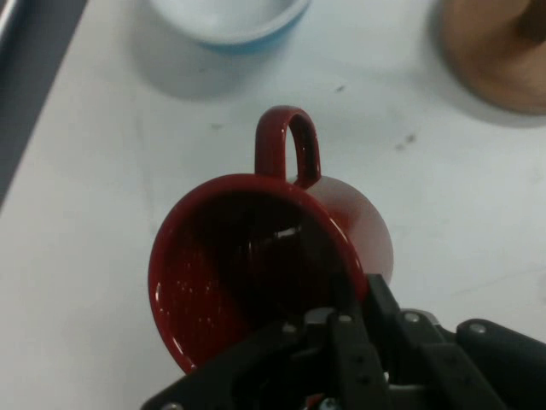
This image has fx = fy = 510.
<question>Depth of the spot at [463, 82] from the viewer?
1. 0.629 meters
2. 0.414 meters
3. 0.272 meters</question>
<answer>2</answer>
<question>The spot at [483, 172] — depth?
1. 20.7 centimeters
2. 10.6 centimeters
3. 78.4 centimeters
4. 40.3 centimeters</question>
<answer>4</answer>
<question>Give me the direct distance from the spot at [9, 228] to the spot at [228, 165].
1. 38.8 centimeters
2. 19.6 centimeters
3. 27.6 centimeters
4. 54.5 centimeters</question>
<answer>2</answer>
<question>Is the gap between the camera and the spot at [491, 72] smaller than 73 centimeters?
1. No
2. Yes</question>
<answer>2</answer>
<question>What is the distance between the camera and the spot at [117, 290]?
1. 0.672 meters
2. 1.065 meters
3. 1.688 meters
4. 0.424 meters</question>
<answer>4</answer>
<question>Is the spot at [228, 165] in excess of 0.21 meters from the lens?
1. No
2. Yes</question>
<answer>2</answer>
